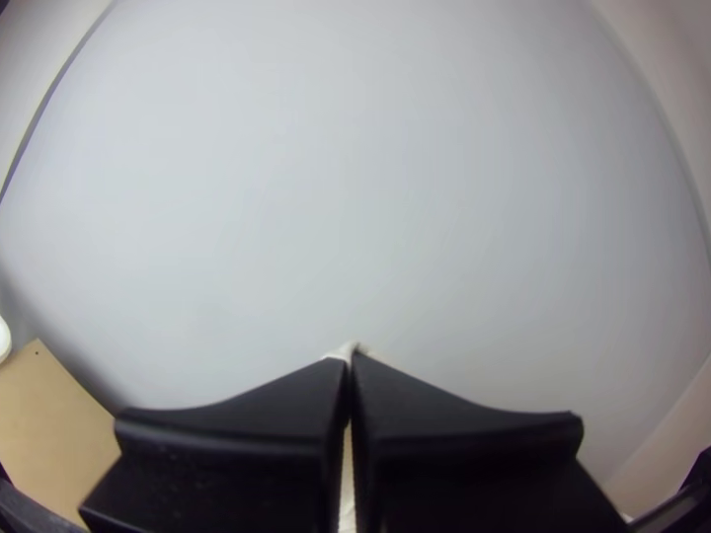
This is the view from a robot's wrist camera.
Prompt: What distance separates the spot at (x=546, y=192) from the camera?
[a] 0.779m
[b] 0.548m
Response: [b]

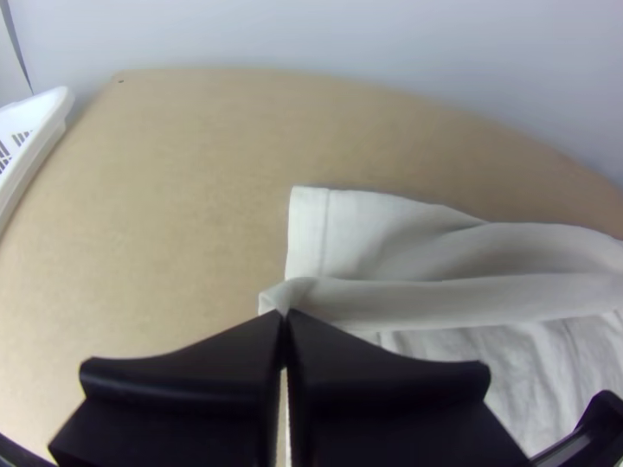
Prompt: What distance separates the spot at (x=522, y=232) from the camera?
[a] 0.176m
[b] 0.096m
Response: [a]

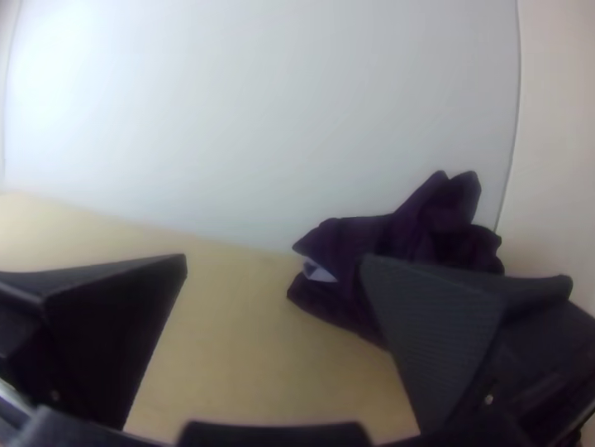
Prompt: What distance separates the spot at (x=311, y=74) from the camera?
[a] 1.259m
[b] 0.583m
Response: [b]

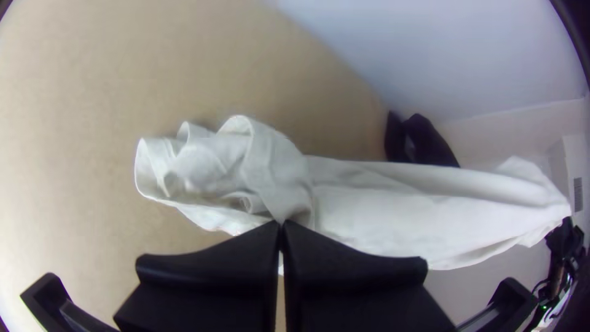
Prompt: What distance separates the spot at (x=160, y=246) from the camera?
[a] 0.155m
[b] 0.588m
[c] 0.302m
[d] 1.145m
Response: [a]

